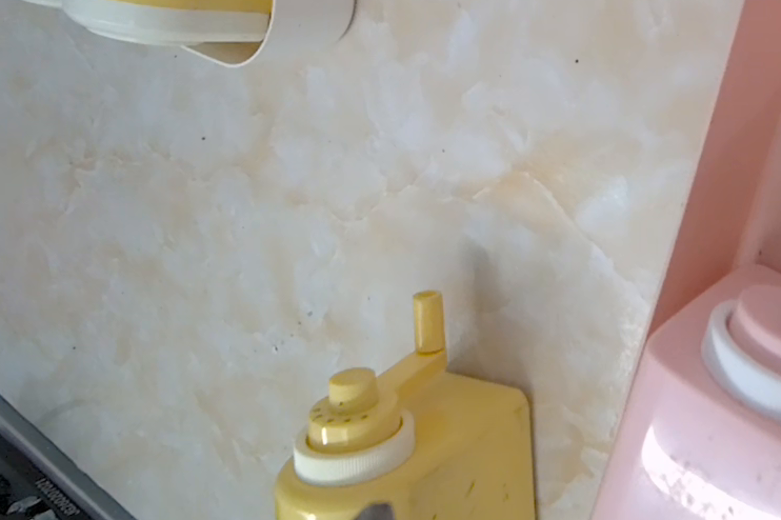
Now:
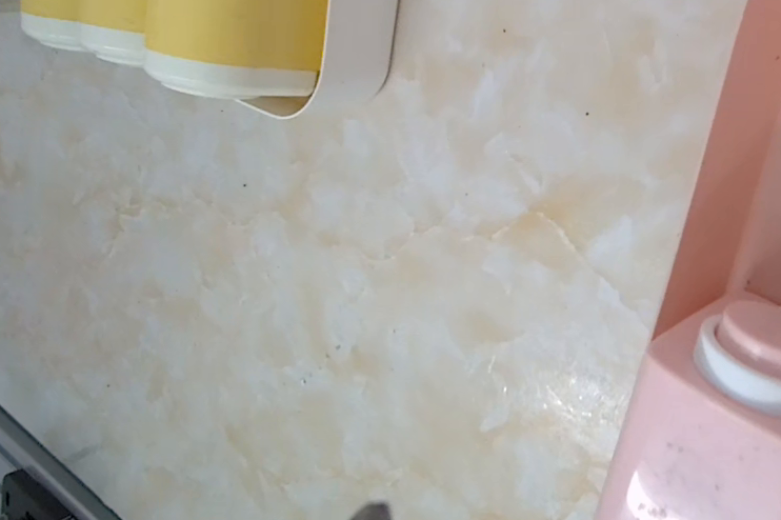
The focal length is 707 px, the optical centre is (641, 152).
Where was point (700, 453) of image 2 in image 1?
[711, 469]
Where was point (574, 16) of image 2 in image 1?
out of view
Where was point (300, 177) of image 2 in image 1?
[262, 130]
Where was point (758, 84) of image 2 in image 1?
[776, 28]
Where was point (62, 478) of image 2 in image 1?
[35, 440]
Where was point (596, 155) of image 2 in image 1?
[587, 108]
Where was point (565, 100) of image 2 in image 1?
[552, 45]
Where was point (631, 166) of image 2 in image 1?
[626, 121]
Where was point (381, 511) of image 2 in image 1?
on the gripper
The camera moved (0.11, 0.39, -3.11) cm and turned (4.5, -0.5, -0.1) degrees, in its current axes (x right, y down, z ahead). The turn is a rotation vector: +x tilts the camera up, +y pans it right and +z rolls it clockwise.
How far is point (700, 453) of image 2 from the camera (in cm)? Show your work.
Same point in image 1: (711, 469)
Lens distortion: small, but non-square pixels can throw off triangulation
Depth ≈ 16.9 cm
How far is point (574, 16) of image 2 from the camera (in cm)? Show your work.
Same point in image 1: out of view, so can't triangulate
Depth ≈ 27.5 cm
